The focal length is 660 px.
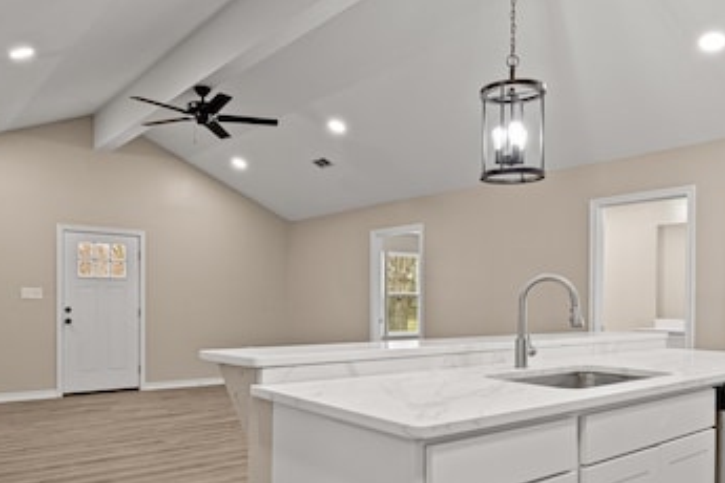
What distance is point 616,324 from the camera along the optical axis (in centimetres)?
719

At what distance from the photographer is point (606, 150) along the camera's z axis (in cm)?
551

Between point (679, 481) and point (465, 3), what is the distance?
312cm

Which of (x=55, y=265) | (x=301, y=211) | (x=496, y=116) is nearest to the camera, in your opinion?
(x=496, y=116)

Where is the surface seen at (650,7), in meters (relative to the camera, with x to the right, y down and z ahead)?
(1.65, -1.33, 3.93)

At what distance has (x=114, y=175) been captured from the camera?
8042mm

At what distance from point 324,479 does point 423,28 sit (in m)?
3.61

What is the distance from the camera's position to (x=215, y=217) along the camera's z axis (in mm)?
8808

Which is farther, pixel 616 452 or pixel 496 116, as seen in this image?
pixel 496 116

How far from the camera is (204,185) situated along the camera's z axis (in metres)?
8.74

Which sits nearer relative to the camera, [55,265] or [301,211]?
[55,265]

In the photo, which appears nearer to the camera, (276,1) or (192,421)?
(276,1)

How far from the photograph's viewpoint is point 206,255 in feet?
28.6

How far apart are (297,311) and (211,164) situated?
7.60ft

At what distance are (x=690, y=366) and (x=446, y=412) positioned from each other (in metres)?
1.55

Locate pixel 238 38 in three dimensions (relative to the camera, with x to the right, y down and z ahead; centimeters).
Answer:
(-81, -131, 453)

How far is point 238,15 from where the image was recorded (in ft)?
14.9

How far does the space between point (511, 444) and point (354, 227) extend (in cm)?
697

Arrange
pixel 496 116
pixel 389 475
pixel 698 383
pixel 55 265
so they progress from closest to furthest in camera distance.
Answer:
pixel 389 475 < pixel 698 383 < pixel 496 116 < pixel 55 265

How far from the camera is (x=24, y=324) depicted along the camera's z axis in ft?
24.0

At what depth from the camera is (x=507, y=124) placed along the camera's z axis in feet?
8.47

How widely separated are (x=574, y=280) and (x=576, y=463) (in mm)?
4299

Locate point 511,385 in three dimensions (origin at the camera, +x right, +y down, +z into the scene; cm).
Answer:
(45, 44, 197)
